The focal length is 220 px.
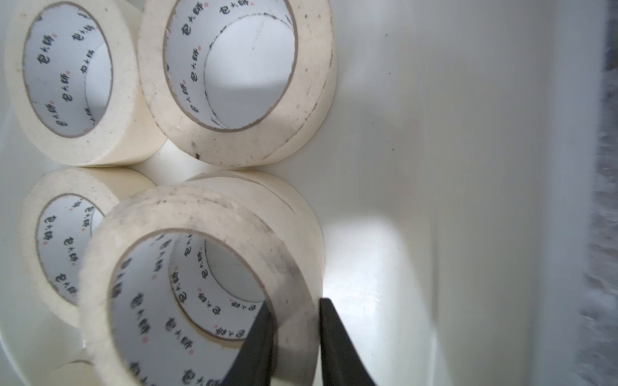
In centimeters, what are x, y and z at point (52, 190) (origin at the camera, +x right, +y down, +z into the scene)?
(-18.0, 0.1, 15.8)

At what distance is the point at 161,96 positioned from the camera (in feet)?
0.422

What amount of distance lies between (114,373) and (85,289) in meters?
0.038

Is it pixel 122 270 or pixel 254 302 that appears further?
pixel 254 302

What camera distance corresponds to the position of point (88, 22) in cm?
16.0

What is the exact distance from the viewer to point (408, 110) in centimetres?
13.3

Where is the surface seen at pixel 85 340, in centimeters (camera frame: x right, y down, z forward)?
(-9.6, 6.4, 9.7)

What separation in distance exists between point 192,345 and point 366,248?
0.118 m

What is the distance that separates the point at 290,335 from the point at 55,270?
21.3 centimetres

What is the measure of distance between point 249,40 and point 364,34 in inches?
3.05

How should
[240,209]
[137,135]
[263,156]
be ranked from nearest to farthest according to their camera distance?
1. [240,209]
2. [263,156]
3. [137,135]

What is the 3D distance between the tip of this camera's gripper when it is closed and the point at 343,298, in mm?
69

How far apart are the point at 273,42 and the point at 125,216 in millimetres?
132

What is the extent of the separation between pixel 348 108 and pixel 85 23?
202 mm

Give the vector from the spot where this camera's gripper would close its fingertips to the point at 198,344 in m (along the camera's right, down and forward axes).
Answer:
(-0.059, 0.034, 0.030)

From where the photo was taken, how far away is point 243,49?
0.153 meters

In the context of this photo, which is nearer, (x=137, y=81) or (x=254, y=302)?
(x=137, y=81)

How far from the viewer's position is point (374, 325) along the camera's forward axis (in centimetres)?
15.0

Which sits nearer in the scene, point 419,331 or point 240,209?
point 240,209

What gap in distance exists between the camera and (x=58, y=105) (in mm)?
168

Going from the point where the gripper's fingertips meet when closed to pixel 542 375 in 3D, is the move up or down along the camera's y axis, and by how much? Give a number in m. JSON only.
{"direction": "down", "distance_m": 0.057}

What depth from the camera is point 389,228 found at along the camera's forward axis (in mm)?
142

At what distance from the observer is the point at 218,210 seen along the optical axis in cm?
8.1

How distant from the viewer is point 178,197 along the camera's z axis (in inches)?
3.25

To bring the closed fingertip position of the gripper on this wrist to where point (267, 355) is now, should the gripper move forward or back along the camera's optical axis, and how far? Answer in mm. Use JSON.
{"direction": "back", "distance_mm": 22}

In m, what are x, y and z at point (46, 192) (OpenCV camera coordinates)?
(-0.186, 0.002, 0.159)

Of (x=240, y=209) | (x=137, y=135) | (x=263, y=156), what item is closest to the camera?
(x=240, y=209)
